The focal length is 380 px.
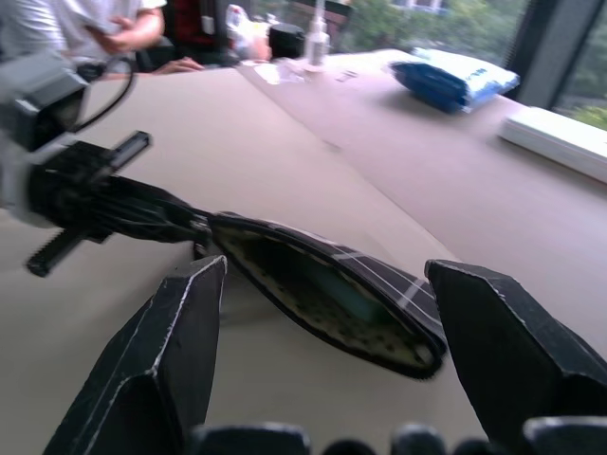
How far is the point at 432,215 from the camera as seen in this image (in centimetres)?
35.4

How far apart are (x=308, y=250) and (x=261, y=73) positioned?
1.727 feet

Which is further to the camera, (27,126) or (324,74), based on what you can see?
(324,74)

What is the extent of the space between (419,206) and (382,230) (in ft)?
0.189

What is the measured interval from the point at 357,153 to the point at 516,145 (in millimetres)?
214

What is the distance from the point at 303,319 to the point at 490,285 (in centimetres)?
14.6

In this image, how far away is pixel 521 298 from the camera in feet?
0.232

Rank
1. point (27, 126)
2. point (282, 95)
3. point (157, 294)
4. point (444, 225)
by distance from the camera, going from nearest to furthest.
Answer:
point (157, 294)
point (27, 126)
point (444, 225)
point (282, 95)

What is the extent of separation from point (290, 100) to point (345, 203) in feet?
0.866

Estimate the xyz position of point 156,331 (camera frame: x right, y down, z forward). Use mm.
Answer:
(-24, 18, 64)

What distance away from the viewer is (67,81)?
20.1cm

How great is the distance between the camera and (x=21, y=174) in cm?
21.5

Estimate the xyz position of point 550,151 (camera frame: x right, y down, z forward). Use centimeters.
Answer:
(29.9, -9.0, 44.0)

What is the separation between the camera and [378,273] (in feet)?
0.659

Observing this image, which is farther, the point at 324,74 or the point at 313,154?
the point at 324,74

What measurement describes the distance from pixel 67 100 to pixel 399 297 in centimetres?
20.7

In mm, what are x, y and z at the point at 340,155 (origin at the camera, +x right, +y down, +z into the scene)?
(47, -81, 429)

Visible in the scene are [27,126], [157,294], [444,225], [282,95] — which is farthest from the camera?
[282,95]

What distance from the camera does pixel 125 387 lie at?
2.26 inches

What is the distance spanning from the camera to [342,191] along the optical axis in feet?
1.235

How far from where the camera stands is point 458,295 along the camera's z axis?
0.283ft

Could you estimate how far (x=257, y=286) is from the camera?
22.3 cm
